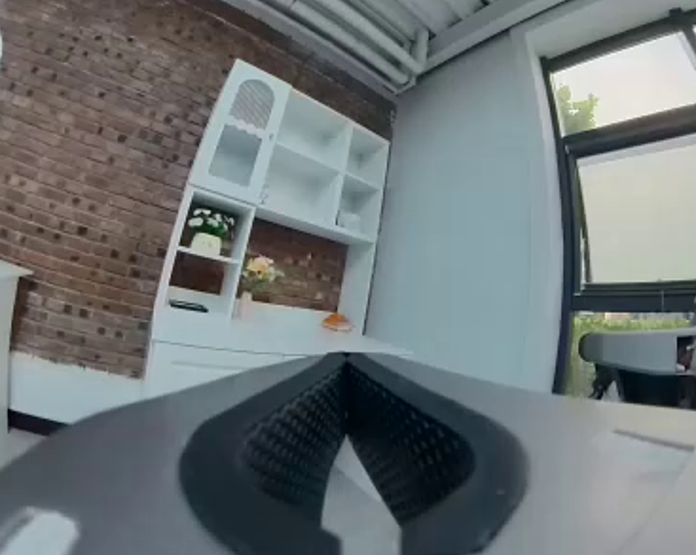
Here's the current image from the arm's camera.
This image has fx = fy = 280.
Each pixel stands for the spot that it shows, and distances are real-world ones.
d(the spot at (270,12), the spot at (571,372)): 2.63 meters
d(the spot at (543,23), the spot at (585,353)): 2.06 meters
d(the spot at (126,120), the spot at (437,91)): 2.03 meters
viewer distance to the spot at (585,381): 1.14 meters
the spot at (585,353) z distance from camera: 0.20 meters
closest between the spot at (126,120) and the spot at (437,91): the spot at (126,120)
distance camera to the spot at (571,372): 1.19 meters
